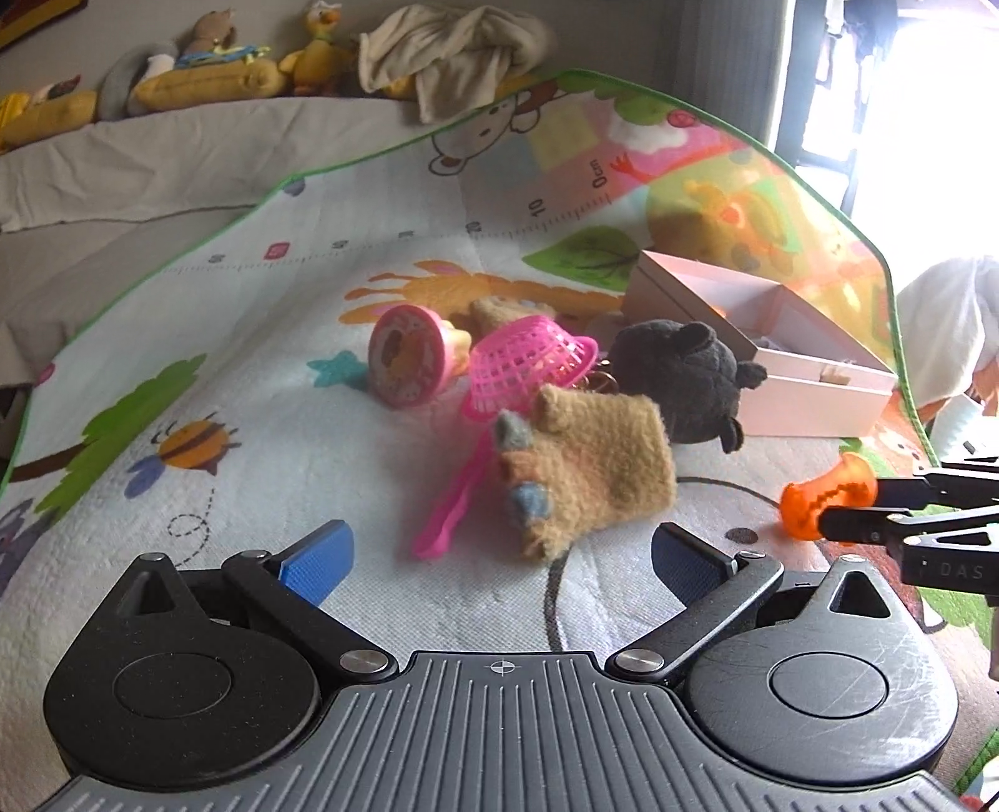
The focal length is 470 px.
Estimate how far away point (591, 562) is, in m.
0.19
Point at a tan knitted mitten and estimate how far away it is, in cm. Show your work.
Position in the image: (587, 469)
Endpoints: (570, 390), (605, 528)
Span in the image = sqrt((605 - 570)^2 + (528 - 390)^2) = 142 px
Physical span: about 6.3 cm
Depth = focal length * physical span / span in the image = 470 * 6.3 / 142 = 20.9 cm
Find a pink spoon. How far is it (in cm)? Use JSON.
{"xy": [455, 500], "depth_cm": 19.7}
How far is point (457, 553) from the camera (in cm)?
18.0
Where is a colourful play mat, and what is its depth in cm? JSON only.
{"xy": [218, 388], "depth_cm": 24.9}
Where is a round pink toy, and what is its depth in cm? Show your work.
Position in the image: (409, 359)
Endpoints: (408, 407), (427, 308)
Span in the image = sqrt((427 - 408)^2 + (407 - 308)^2) = 101 px
Physical span: about 5.3 cm
Depth = focal length * physical span / span in the image = 470 * 5.3 / 101 = 24.7 cm
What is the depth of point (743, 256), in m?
0.49
